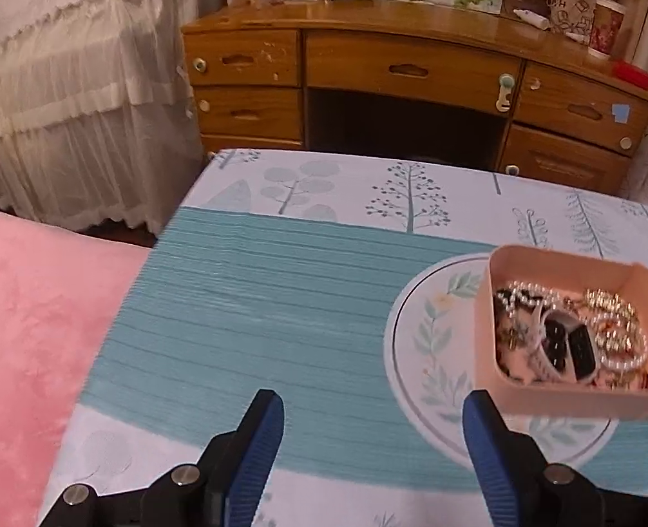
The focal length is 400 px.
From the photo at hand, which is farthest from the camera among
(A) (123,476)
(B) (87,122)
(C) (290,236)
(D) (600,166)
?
(B) (87,122)

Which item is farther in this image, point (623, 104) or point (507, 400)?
point (623, 104)

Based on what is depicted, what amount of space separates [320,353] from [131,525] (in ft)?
0.737

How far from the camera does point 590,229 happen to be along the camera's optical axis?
373 millimetres

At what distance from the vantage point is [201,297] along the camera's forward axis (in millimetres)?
327

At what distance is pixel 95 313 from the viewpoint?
481 millimetres

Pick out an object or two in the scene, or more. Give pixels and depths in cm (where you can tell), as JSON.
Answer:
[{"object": "lace-draped bed", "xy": [64, 78]}, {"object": "white-strapped watch", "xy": [563, 346], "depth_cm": 25.9}, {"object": "tablecloth", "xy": [431, 336], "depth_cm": 29.0}, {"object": "wooden desk", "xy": [418, 72], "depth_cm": 80.9}]

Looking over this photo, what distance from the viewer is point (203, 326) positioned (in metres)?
0.306

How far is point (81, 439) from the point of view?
0.777ft

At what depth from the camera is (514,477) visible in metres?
0.071

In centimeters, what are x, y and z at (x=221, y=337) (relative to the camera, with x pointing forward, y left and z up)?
(29.8, 8.0, -5.6)

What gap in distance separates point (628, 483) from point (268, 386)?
0.273m

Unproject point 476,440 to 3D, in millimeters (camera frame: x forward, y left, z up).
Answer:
(98, -42, -50)

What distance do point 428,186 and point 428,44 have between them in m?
0.525

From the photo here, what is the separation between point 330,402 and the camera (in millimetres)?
257

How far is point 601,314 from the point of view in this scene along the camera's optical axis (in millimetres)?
284

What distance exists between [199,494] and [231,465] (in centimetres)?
1.1

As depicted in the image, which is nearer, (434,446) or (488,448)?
(488,448)
